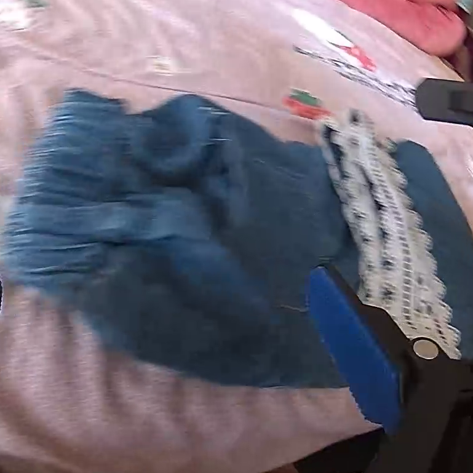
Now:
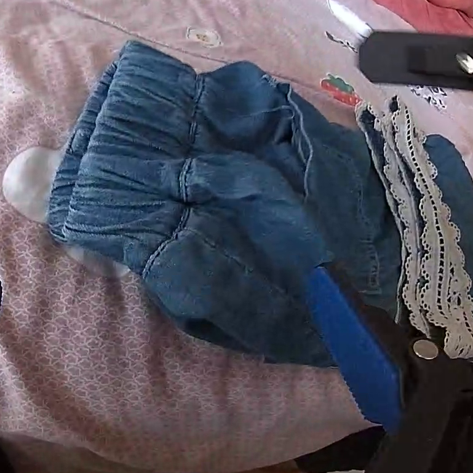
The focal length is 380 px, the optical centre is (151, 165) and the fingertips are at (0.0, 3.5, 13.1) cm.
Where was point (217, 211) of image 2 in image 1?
[141, 250]
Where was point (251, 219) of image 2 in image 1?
[175, 259]
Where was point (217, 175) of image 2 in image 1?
[138, 217]
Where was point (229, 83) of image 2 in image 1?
[168, 120]
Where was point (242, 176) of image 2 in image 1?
[160, 217]
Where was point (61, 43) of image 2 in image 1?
[18, 88]
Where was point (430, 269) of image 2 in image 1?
[394, 280]
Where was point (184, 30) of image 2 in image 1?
[142, 61]
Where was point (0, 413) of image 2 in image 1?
out of view
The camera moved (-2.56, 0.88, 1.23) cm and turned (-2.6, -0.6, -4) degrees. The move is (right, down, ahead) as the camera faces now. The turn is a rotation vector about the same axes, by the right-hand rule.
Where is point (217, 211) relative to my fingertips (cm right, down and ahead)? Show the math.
In image 1: (141, 250)
Lens distortion: small
With the camera's turn undone = (141, 250) rotated by (2.6, 0.6, 4) degrees = (140, 231)
Disparity in x = 140 − 217 = -77 px
Pixels from centre = 140 − 151 = -11 px
Depth = (focal length × move right − pixels from centre × move ahead) / disparity = (380 × (-2.56) − (-11) × 1.23) / (-77) = (-972.8 − (-13.53)) / (-77) = -959.27 / (-77) = 12.5 cm
Right of the camera = (x − centre x) × depth / focal length = (217 − 151) × 12.5 / 380 = 2.2 cm
Down from the camera = (y − centre y) × depth / focal length = (211 − 165) × 12.5 / 380 = 1.5 cm
Offset = (right, down, depth) − fingertips = (2.2, 1.5, 12.5) − (0.0, 3.5, 13.1) = (2.2, -2.0, -0.6) cm
Between the fingers? no
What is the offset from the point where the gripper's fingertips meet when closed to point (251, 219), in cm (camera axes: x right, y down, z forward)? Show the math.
In image 1: (175, 259)
Lens distortion: small
With the camera's turn undone = (175, 259) rotated by (2.6, 0.6, 4) degrees = (173, 243)
Disparity in x = 173 − 251 = -78 px
Pixels from centre = 173 − 151 = 22 px
Depth = (focal length × move right − pixels from centre × move ahead) / disparity = (380 × (-2.56) − 22 × 1.23) / (-78) = (-972.8 − 27.06) / (-78) = -999.86 / (-78) = 12.8 cm
Right of the camera ≈ 3.5 cm
Down from the camera ≈ 1.9 cm
Offset = (right, down, depth) − fingertips = (3.5, 1.9, 12.8) − (0.0, 3.5, 13.1) = (3.5, -1.6, -0.3) cm
Between the fingers? maybe
